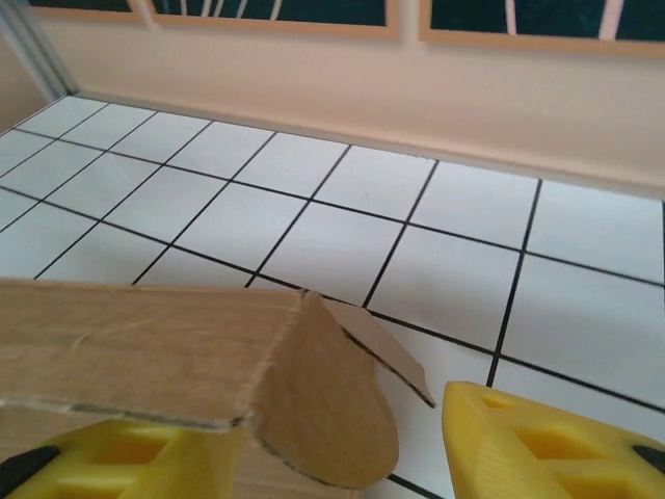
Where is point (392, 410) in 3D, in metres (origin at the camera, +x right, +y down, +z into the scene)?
(0.039, 0.100, 0.263)

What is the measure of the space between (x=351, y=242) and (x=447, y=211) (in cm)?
9.3

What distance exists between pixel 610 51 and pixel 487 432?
14.98 inches

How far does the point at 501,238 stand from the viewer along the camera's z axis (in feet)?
1.135

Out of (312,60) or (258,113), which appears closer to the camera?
(312,60)

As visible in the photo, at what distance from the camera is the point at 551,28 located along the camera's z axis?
0.336m

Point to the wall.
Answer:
(312, 88)

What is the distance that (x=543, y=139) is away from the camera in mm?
401

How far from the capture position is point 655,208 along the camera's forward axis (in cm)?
34.8

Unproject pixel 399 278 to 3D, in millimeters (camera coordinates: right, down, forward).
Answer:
(54, 20, 331)

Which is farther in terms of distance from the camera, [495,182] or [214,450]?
[495,182]

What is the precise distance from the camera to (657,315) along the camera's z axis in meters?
0.283

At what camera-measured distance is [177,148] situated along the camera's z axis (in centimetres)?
50.4

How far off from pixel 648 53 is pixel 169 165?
0.470 meters

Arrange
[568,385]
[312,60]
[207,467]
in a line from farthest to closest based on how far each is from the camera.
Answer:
[312,60]
[568,385]
[207,467]

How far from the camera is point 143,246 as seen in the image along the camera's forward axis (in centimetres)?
39.2

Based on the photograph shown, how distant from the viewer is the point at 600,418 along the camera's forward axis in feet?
0.801

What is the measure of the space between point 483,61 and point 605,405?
300 mm
